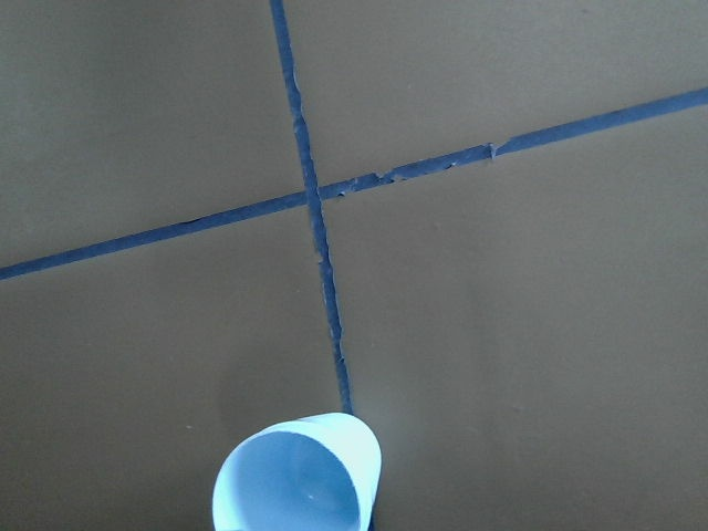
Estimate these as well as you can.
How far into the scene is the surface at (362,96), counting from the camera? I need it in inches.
14.3

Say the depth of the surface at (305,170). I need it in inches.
14.4

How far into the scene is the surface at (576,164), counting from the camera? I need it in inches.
12.8

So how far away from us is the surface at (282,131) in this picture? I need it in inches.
14.7

